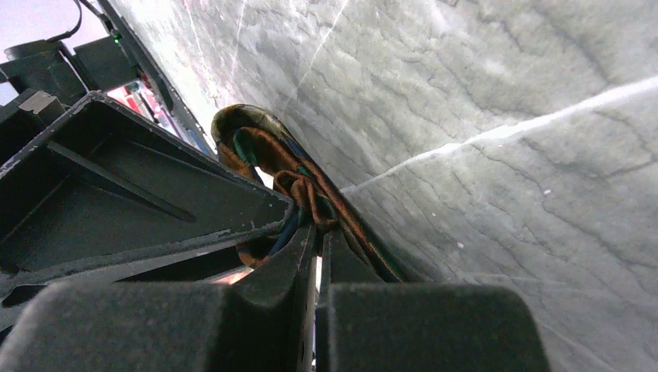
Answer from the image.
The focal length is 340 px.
| pixel x=149, y=184 depth (from camera) | 0.119 m. |
| depth at pixel x=60, y=244 | 0.103 m. |
| pixel x=232, y=58 camera range | 0.159 m. |
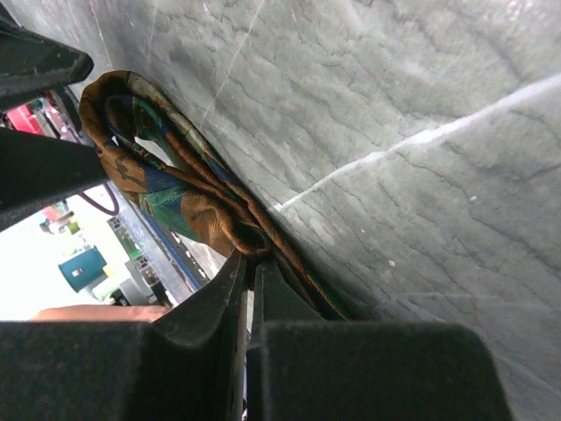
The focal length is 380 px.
| pixel x=120, y=50 depth (from camera) | 0.174 m. |
| depth at pixel x=559, y=363 | 0.068 m. |
| pixel x=451, y=182 camera range | 0.066 m. |
